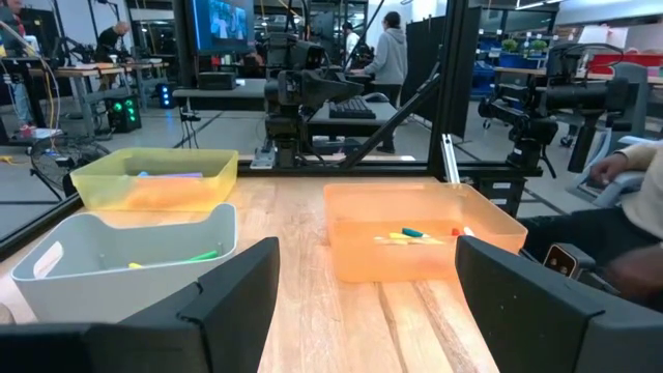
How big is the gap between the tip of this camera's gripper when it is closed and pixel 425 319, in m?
0.30

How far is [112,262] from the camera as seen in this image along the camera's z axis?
1.403 ft

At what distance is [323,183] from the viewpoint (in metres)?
0.74

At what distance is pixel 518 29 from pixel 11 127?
6.13 meters

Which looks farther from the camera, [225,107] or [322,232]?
[225,107]

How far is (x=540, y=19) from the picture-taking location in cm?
439.5

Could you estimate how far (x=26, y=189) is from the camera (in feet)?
8.86

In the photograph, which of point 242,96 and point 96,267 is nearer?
point 96,267

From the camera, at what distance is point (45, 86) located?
142.78 inches

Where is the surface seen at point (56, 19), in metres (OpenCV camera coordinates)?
(-3.228, -1.983, 3.858)

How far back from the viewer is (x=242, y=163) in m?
0.81

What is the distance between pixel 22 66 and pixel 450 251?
4.72 meters

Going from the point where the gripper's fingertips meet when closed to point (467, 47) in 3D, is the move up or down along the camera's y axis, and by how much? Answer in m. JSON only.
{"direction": "up", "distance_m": 0.324}

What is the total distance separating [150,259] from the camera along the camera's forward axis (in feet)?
1.44

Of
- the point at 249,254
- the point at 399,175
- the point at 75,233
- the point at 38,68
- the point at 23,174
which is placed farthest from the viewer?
the point at 38,68

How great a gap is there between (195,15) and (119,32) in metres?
3.85

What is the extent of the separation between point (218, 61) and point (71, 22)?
4313 mm

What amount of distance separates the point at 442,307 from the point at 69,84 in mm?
4896

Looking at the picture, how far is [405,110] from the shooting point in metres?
0.75

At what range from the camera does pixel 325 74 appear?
641 millimetres

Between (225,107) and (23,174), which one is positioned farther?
(23,174)

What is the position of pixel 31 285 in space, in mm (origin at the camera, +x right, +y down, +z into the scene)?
(-252, 80, 277)

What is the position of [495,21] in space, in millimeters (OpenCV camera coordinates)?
(2187, -2284, 4502)

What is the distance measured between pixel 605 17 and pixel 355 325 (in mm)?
5307

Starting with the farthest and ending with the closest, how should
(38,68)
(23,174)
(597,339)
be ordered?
(38,68)
(23,174)
(597,339)

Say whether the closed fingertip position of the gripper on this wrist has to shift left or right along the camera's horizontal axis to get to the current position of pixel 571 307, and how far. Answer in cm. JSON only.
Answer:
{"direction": "right", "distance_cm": 3.4}

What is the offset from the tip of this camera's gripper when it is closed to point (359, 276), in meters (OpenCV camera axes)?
(0.022, 0.089, 0.312)
